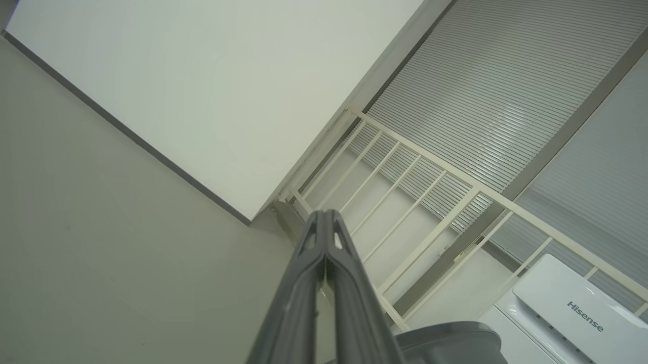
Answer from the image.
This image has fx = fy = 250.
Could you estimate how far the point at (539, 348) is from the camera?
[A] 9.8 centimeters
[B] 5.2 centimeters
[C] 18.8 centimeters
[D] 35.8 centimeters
[D]
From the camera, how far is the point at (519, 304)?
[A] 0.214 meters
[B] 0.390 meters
[B]
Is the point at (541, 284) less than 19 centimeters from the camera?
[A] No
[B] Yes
[A]
